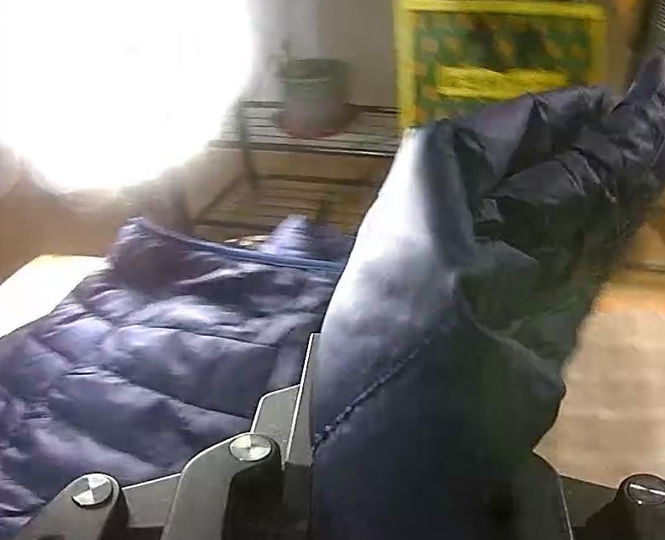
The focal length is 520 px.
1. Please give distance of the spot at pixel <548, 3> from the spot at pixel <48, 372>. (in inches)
31.1 inches.
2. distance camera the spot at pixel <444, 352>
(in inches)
2.9 inches.
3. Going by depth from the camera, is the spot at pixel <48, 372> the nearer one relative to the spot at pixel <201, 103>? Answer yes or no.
Yes.
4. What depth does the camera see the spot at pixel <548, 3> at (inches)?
26.1 inches.
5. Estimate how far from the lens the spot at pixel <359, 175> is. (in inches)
48.7 inches.
